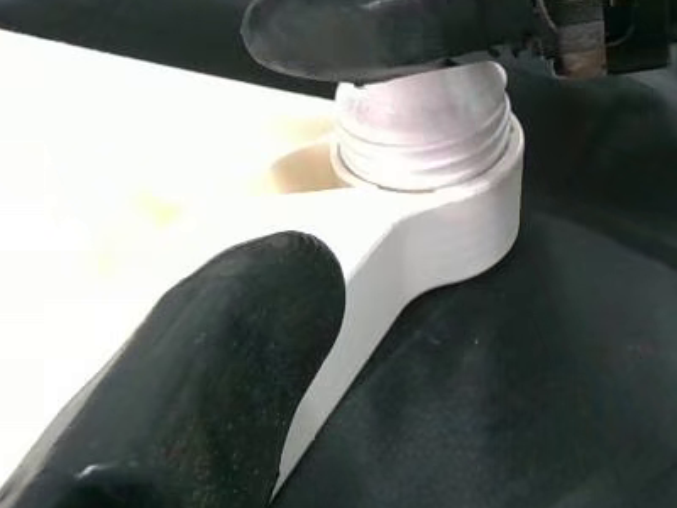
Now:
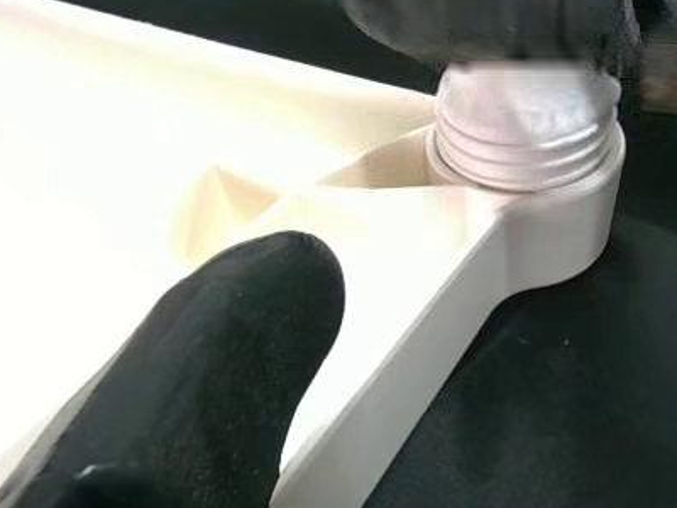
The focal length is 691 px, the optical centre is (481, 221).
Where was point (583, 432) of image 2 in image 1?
[490, 427]
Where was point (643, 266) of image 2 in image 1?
[555, 264]
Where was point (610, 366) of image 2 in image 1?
[519, 362]
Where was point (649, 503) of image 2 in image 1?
[550, 491]
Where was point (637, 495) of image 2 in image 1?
[539, 484]
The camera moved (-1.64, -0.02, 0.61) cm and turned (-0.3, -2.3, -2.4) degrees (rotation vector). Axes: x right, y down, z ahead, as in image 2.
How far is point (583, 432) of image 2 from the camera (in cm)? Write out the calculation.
In image 1: (490, 427)
Lens distortion: small
Without the rotation = (490, 427) rotated by (0.3, 2.3, 2.4) degrees = (509, 424)
Parallax in x = 509 - 583 = -74 px
Pixels from centre = 509 - 481 = 28 px
Depth = (focal length * move right - pixels from centre * move ahead) / parallax = (691 * (-1.64) - 28 * 0.61) / (-74) = (-1133.24 - 17.08) / (-74) = -1150.32 / (-74) = 15.5 cm
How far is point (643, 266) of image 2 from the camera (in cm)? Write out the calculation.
In image 1: (555, 264)
Lens distortion: small
Without the rotation = (555, 264) rotated by (0.3, 2.3, 2.4) degrees = (581, 264)
Parallax in x = 581 - 643 = -62 px
Pixels from centre = 581 - 481 = 100 px
Depth = (focal length * move right - pixels from centre * move ahead) / parallax = (691 * (-1.64) - 100 * 0.61) / (-62) = (-1133.24 - 61) / (-62) = -1194.24 / (-62) = 19.3 cm
